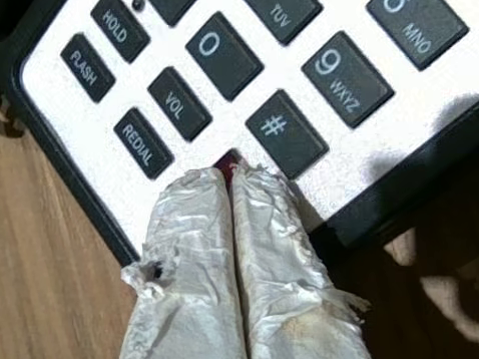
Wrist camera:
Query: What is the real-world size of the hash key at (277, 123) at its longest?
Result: 15 mm
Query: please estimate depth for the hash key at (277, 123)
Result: 124 mm
